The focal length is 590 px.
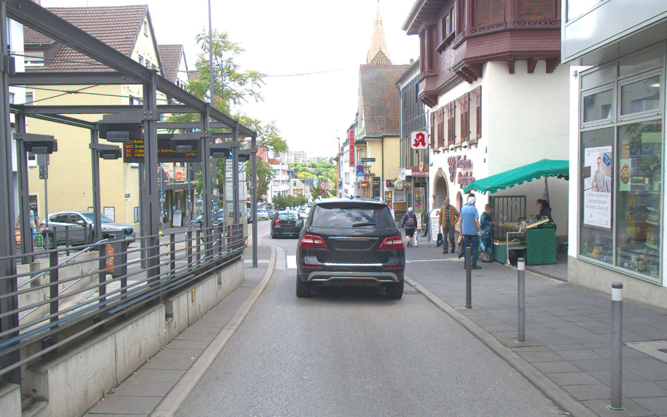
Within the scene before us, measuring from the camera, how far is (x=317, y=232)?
9.60 metres

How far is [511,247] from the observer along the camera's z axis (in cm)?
1498

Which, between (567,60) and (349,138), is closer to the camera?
(567,60)

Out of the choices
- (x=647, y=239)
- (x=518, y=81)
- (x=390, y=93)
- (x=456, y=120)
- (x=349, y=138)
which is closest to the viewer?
(x=518, y=81)

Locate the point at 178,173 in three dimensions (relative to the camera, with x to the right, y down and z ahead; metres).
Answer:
(-11.27, -2.45, 42.58)

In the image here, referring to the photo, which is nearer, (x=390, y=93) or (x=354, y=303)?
(x=354, y=303)

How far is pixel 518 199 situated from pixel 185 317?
500 inches

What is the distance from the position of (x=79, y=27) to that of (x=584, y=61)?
9340 millimetres

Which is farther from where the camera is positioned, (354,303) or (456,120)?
(456,120)

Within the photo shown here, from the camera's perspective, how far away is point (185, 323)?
716 centimetres

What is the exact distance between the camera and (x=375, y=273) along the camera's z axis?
9.44 m

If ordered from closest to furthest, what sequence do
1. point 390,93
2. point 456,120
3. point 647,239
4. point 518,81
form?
1. point 518,81
2. point 456,120
3. point 647,239
4. point 390,93

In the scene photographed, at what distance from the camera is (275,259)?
1785 cm

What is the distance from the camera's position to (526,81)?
17.3 metres

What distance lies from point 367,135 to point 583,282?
42.3m

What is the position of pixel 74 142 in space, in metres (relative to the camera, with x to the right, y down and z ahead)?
(-14.95, -3.62, 33.77)

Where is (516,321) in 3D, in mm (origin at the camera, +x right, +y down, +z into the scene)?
(2443, 1445, 7828)

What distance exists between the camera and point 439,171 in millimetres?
24381

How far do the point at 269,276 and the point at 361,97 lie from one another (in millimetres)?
47019

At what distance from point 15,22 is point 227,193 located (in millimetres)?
16958

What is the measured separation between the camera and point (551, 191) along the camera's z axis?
17.5 metres

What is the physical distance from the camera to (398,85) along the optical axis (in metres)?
56.0

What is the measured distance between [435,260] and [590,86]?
7800 millimetres
